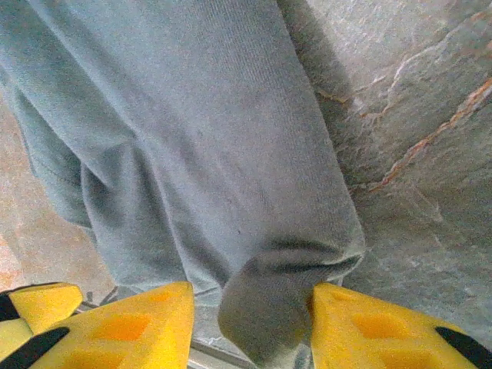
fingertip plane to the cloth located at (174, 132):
4.9 cm
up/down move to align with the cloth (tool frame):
Up 3.7 cm
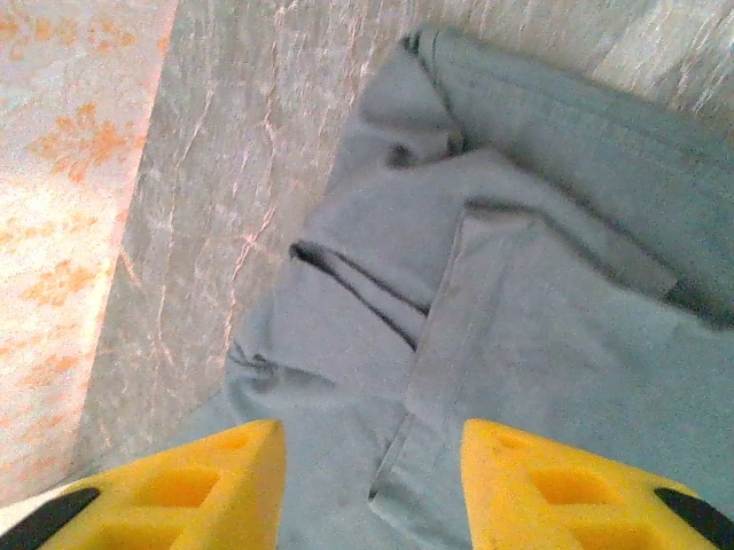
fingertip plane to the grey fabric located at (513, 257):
9.5 cm
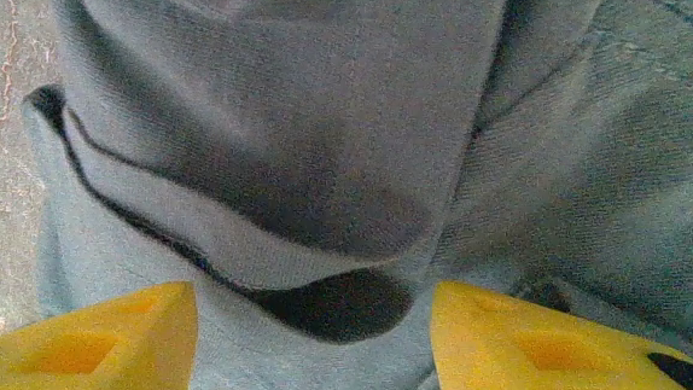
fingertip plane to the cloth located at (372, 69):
0.9 cm
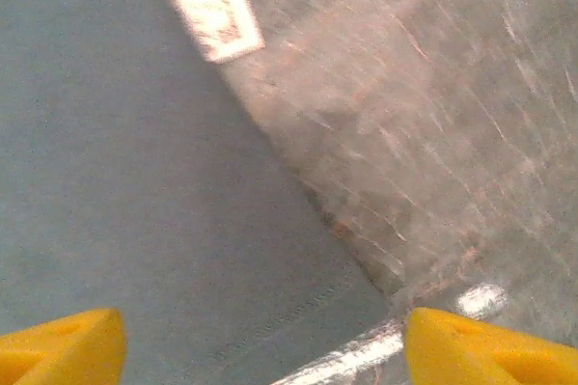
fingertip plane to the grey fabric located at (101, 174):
6.7 cm
